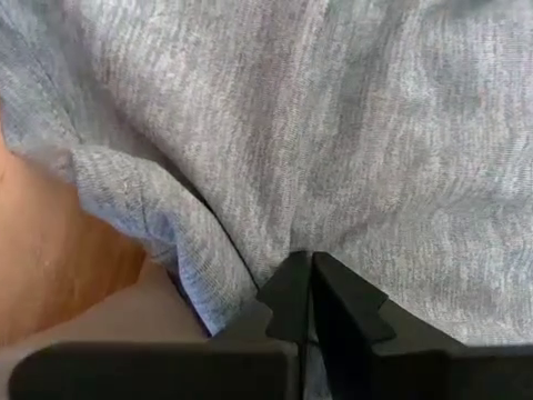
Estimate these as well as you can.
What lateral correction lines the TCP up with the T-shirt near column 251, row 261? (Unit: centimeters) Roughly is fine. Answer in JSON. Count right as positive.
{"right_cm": -2}
